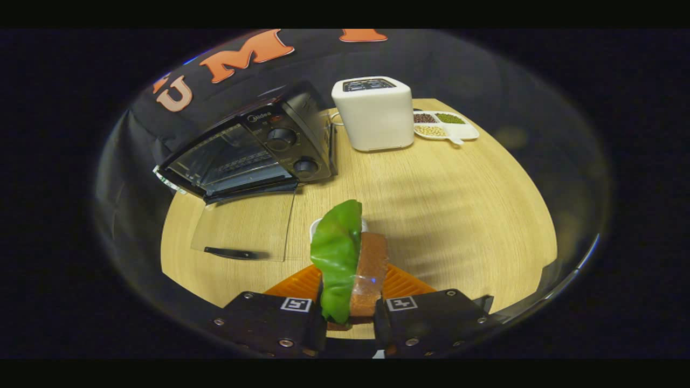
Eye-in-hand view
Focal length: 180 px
Prompt: What distance is the dark handle seen at x=232, y=253 from the camera at? Reply in plain English.
Response: Roughly 26.7 centimeters from the viewpoint.

Prompt: Judge whether the white boxy toaster seen at x=373, y=113 lies more than 40 centimeters away from the camera. Answer yes or no.
Response: no

Prompt: Along the viewing direction, how far away is the surface at x=346, y=238? Reply in plain English.
Response: It's 10.7 centimeters away.

Prompt: Is the surface at x=398, y=127 further back in the scene than the surface at x=461, y=119? Answer yes or no.
Response: no

Prompt: Along the viewing direction, how far away is the surface at x=392, y=254? Reply in plain English.
Response: Roughly 21.0 centimeters.

Prompt: Quick one: depth of the surface at x=383, y=133? Reply in plain English.
Response: 27.9 centimeters.

Prompt: Find the depth of the surface at x=314, y=166. Reply in plain English.
Response: 24.7 centimeters from the camera.

Prompt: Judging from the image, how far is the white boxy toaster seen at x=373, y=113 from the dark handle seen at x=232, y=253? Reply in plain English.
Response: Roughly 37.4 centimeters.

